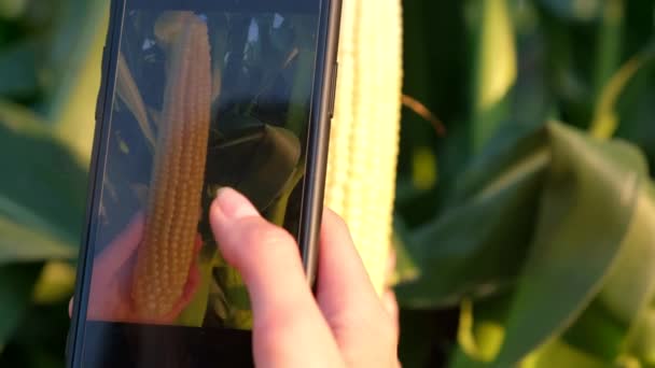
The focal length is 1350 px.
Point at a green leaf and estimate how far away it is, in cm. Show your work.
Pixel: (491, 236)
Opposite edges: (424, 307), (543, 135)
Size in the image = √((543 − 424)² + (307 − 135)²) = 209 px
Physical size ≈ 12.0 cm
Distance from the camera = focal length × physical size ÷ size in the image = 1350 × 12.0 ÷ 209 = 77.5 cm
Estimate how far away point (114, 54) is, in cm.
54.6
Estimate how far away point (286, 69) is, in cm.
53.8
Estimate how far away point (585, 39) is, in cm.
95.4
